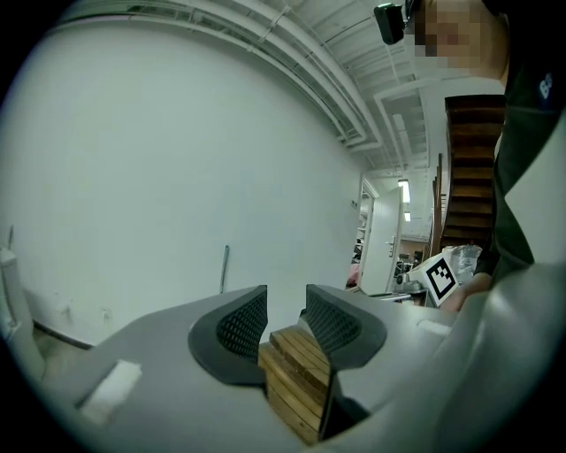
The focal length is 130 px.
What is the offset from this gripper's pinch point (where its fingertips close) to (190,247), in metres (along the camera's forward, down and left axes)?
(0.543, 0.078, 0.533)

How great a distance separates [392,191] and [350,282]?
1.98m

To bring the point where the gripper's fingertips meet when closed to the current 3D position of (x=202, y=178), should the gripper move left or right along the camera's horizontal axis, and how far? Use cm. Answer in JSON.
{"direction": "left", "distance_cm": 47.1}

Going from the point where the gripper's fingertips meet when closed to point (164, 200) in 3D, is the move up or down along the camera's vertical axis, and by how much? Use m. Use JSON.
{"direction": "up", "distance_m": 0.177}

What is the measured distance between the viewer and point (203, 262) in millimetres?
699

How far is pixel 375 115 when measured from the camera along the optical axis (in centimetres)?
115.6

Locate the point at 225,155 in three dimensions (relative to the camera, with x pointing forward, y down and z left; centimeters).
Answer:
(73.2, -42.5, 36.5)

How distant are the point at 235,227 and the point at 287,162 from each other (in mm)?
664

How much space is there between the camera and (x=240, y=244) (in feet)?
2.76

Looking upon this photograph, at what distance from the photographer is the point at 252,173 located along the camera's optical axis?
857 millimetres

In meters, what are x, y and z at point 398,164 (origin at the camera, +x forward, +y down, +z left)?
(1.733, -1.013, -1.930)

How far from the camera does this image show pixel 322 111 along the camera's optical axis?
4.146 feet

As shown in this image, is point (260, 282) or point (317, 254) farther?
point (317, 254)

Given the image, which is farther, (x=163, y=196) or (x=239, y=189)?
(x=239, y=189)

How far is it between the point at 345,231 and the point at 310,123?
1366mm

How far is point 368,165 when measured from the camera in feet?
6.97

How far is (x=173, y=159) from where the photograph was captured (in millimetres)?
557

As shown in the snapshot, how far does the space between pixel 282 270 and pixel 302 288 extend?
36.3cm

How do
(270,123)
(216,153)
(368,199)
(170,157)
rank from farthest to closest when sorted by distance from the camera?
(368,199), (270,123), (216,153), (170,157)

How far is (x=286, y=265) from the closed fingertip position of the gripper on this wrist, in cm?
102.7

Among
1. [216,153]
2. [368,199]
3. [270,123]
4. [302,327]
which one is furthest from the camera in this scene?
[368,199]

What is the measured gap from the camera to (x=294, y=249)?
3.740 ft

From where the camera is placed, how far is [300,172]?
112.4 cm

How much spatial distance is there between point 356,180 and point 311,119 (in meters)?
1.16

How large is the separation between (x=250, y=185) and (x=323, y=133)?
3.671 feet

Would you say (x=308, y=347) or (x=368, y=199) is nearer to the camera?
(x=308, y=347)

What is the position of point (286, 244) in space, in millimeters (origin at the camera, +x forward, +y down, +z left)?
(1074, 169, -15)
